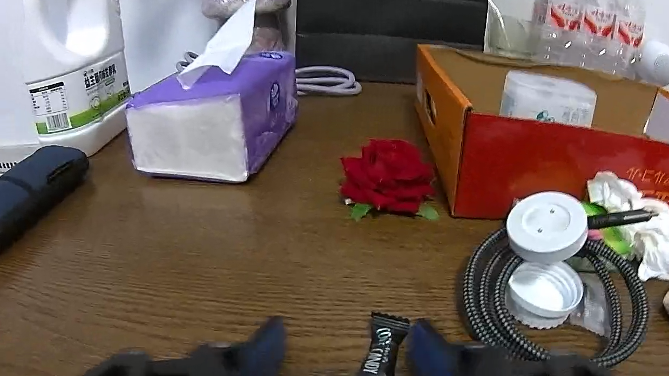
Two boxes are each made to snugly fit one item, the purple tissue pack or the red flower @ (389, 177). Which box is made for the red flower @ (389, 177), the smaller box or the bigger box? Answer: The smaller box
Which way, left or right in the image, would the purple tissue pack be shoved if the red flower @ (389, 177) were pushed straight into it? Answer: Left
Sweeping your gaze from the left side of the picture, which of the red flower @ (389, 177) or the purple tissue pack would you notice later? Answer: The red flower
Which of the red flower @ (389, 177) or the purple tissue pack would be the wrong answer to 'which is smaller in real life?' Answer: The purple tissue pack
